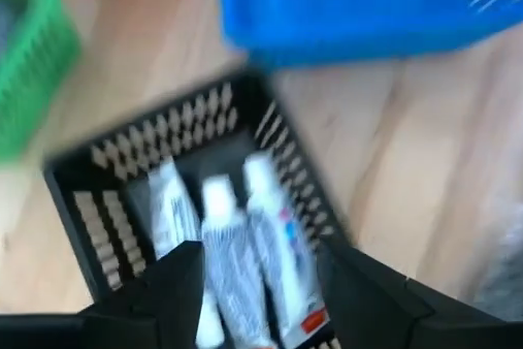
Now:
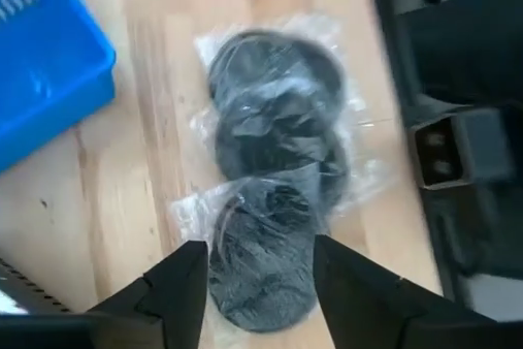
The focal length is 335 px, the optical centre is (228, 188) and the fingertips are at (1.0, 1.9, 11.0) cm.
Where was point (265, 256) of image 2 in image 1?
out of view
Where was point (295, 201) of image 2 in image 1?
out of view
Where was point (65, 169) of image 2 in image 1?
[369, 99]
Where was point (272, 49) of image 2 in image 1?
out of view
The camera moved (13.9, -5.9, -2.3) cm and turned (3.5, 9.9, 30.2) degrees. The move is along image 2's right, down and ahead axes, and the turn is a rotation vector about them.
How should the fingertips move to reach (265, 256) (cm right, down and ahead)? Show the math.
Match in image 1: out of view, so can't triangulate
Depth by eye ≈ 22.4 cm
Right of the camera = (x − centre x) × depth ÷ focal length = (265 − 228) × 22.4 ÷ 335 = 2.5 cm
Down from the camera = (y − centre y) × depth ÷ focal length = (256 − 188) × 22.4 ÷ 335 = 4.5 cm
From the fingertips = (right, down, depth) − fingertips = (2.5, 4.5, 22.4) − (1.0, 1.9, 11.0) = (1.5, 2.6, 11.4) cm
Between the fingers? no
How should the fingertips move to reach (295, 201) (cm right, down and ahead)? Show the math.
Match in image 1: out of view, so can't triangulate
Depth by eye ≈ 22.7 cm
Right of the camera = (x − centre x) × depth ÷ focal length = (295 − 228) × 22.7 ÷ 335 = 4.5 cm
Down from the camera = (y − centre y) × depth ÷ focal length = (201 − 188) × 22.7 ÷ 335 = 0.9 cm
From the fingertips = (right, down, depth) − fingertips = (4.5, 0.9, 22.7) − (1.0, 1.9, 11.0) = (3.5, -1.0, 11.7) cm
Between the fingers? no
